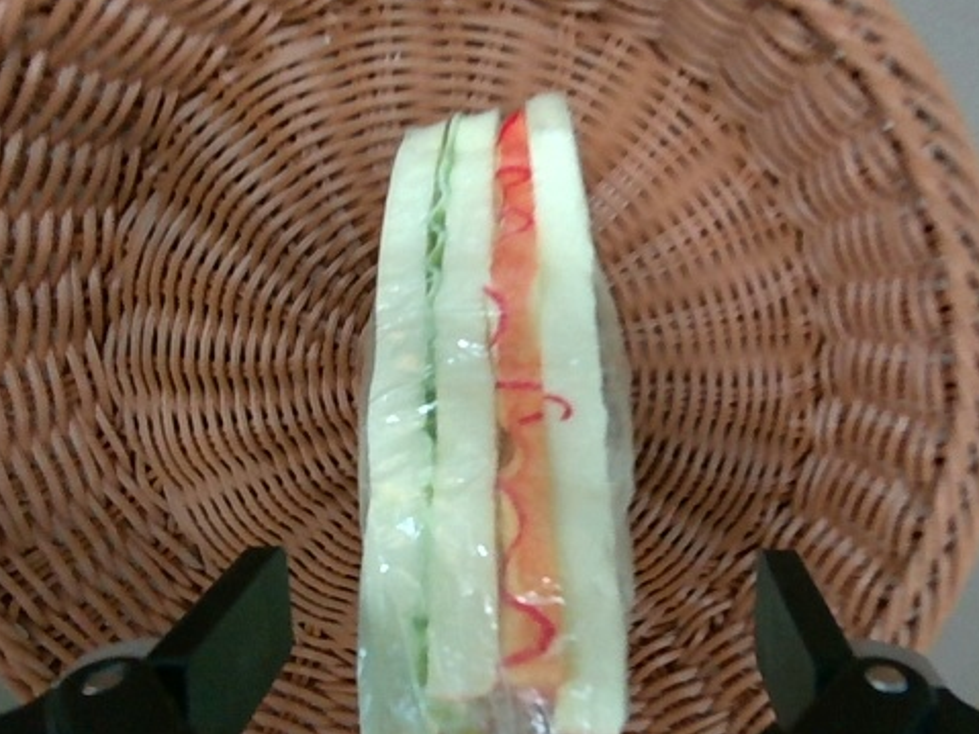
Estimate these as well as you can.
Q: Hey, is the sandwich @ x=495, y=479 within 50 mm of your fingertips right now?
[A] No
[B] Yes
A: B
